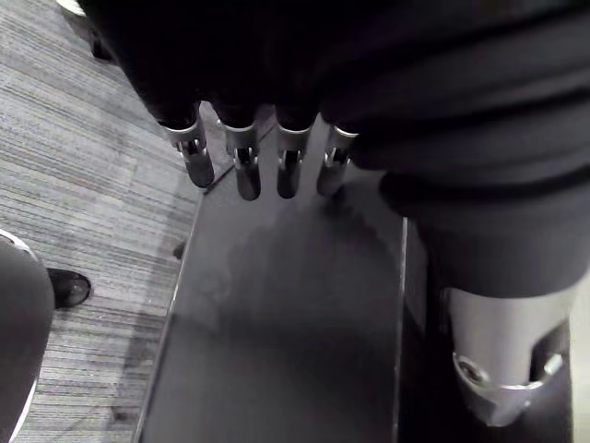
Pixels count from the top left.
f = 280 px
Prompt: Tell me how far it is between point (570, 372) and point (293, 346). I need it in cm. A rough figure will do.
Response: Best guess: 12 cm.

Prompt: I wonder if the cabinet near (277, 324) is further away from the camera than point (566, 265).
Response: Yes.

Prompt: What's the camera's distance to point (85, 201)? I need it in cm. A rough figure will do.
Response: Approximately 53 cm.

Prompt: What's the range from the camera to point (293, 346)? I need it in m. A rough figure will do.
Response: It's about 0.17 m away.

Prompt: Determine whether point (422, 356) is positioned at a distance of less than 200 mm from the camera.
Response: Yes.

